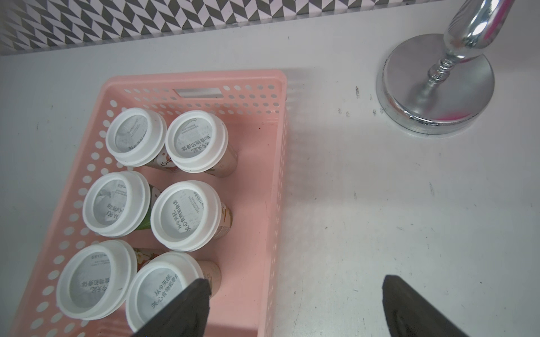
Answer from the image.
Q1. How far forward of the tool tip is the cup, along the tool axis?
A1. 5.4 cm.

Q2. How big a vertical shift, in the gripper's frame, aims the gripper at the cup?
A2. 8.9 cm down.

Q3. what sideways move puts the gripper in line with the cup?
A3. 11.7 cm left.

